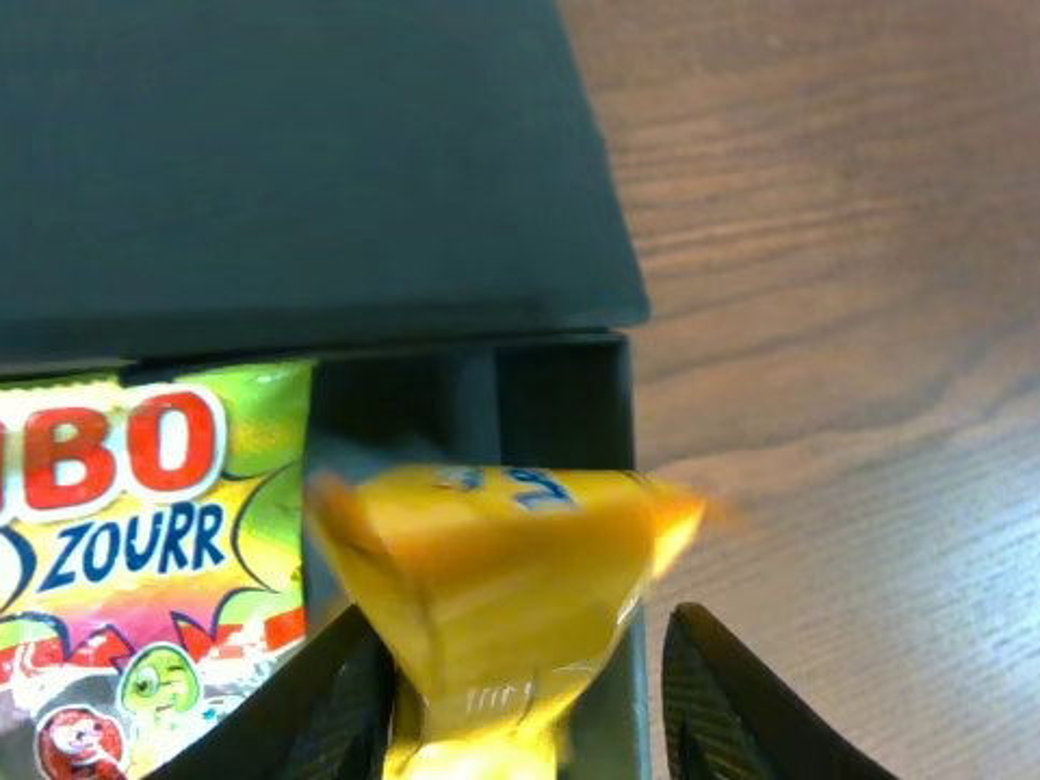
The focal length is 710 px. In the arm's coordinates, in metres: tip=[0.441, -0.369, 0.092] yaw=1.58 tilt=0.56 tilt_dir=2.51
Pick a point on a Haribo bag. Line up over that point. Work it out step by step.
Haribo bag: pixel (42, 521)
Where the gripper would land: (389, 511)
Error right in the image ≈ -0.076 m
Error up in the image ≈ 0.004 m
Image right, in the arm's axes = (cos(yaw), sin(yaw)) = (cos(1.58), sin(1.58)) = (-0.009, 1.000)
Image up, in the arm's axes = (-sin(yaw), cos(yaw)) = (-1.000, -0.009)
Move = error right · image right + error up · image up = -0.076 · (-0.009, 1.000) + 0.004 · (-1.000, -0.009) = (-0.003, -0.076) m
New position = tip + move = (0.441, -0.369) + (-0.003, -0.076) = (0.438, -0.445) m
Length of the move = √((-0.003)² + (-0.076)²) = 0.076 m
Lined up before moving (within 0.02 m)? 0.076 ≥ 0.02, so no
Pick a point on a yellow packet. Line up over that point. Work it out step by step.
Yellow packet: pixel (499, 575)
Where the gripper would land: (389, 511)
Error right in the image ≈ -0.007 m, ignoring height (the point only appears right of the landing spot because of the viewpoint)
Error up in the image ≈ 0.012 m, ignoring height (the point only appears below the landing spot because of the viewpoint)
Image right, in the arm's axes = (cos(yaw), sin(yaw)) = (cos(1.58), sin(1.58)) = (-0.009, 1.000)
Image up, in the arm's axes = (-sin(yaw), cos(yaw)) = (-1.000, -0.009)
Move = error right · image right + error up · image up = -0.007 · (-0.009, 1.000) + 0.012 · (-1.000, -0.009) = (-0.012, -0.007) m
New position = tip + move = (0.441, -0.369) + (-0.012, -0.007) = (0.429, -0.376) m
Length of the move = √((-0.012)² + (-0.007)²) = 0.014 m
Lined up before moving (within 0.02 m)? 0.014 < 0.02, so yes
